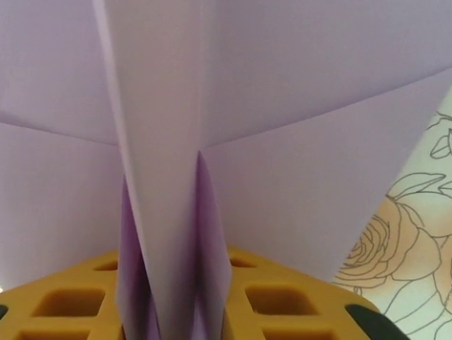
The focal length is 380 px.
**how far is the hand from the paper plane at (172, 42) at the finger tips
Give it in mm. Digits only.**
54

